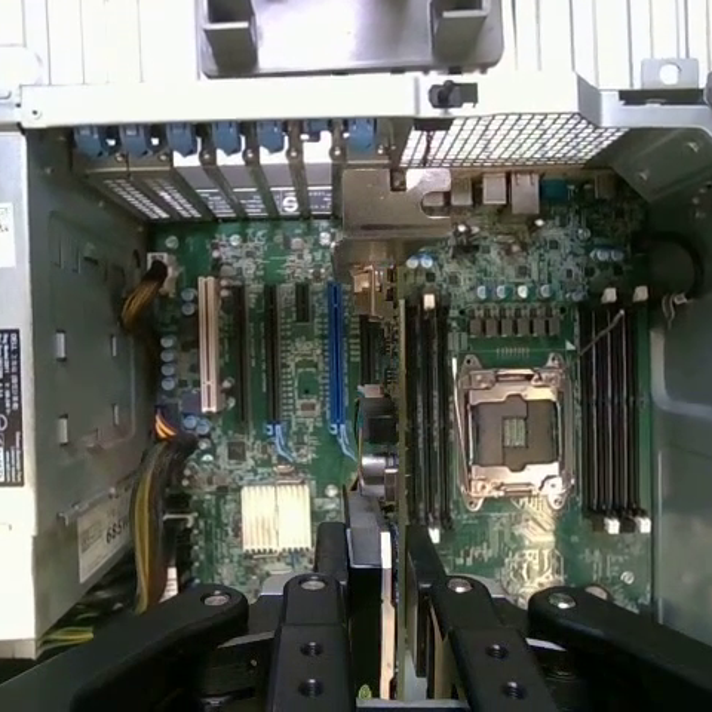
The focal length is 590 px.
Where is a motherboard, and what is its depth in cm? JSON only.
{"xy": [506, 341], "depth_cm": 38.0}
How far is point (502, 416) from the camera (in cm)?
38.0
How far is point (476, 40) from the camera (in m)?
0.383
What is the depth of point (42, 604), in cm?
24.8
